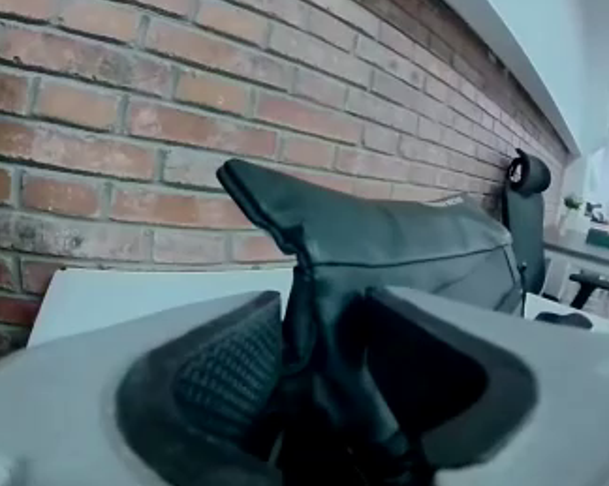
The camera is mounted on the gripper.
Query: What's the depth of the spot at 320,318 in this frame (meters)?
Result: I'd say 0.109 m.
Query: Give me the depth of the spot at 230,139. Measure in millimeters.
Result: Around 400 mm.
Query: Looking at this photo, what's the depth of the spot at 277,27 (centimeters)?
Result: I'd estimate 36.2 cm.
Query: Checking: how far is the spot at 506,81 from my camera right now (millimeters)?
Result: Close to 830 mm.
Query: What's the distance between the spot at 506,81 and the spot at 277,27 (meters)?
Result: roughly 1.010 m
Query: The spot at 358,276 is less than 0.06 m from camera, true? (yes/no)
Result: no
